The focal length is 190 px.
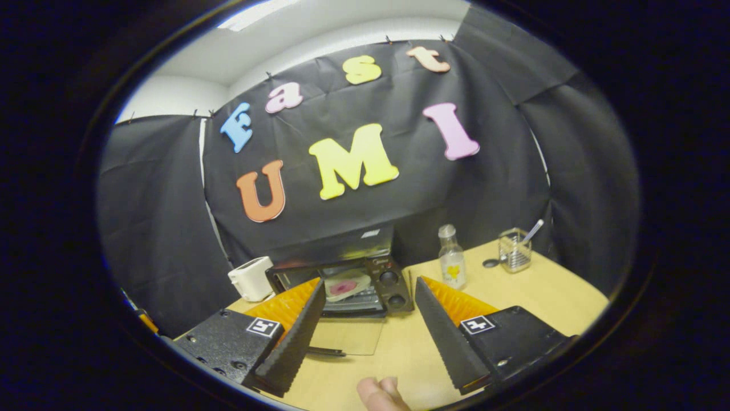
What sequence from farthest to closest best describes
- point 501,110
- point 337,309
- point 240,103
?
point 240,103 > point 501,110 > point 337,309

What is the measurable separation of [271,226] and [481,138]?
106.4cm

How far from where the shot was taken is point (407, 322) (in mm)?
337

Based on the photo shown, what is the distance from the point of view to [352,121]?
72.5cm

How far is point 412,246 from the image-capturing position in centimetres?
73.5

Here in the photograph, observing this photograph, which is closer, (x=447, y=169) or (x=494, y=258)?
(x=494, y=258)

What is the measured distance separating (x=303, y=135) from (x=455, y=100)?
0.730 meters

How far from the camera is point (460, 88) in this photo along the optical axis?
589mm

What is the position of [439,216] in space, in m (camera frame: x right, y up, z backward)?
(0.294, -0.033, -0.698)

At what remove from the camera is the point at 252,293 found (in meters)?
0.531

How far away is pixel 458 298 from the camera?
0.098 meters

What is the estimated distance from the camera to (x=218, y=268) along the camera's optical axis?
680 millimetres

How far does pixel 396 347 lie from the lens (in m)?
0.260

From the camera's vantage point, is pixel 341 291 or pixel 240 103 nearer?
pixel 341 291

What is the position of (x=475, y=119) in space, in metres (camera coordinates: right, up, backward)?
(0.478, 0.450, -0.607)

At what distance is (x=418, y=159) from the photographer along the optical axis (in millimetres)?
691

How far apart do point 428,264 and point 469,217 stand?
28.0 centimetres

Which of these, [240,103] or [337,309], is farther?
[240,103]

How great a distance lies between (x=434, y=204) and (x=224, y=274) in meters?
1.101

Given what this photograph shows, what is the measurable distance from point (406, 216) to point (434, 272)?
278mm

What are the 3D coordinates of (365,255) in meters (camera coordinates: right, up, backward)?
(-0.001, -0.106, -0.362)

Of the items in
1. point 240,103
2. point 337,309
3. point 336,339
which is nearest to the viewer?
point 336,339

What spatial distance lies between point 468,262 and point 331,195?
614 millimetres
